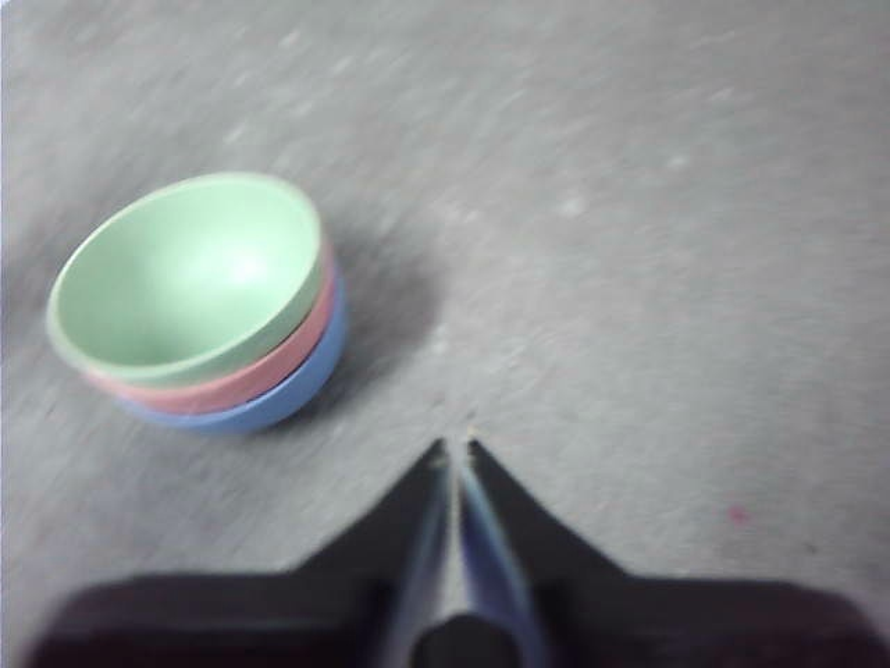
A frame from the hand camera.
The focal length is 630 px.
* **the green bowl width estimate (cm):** 15
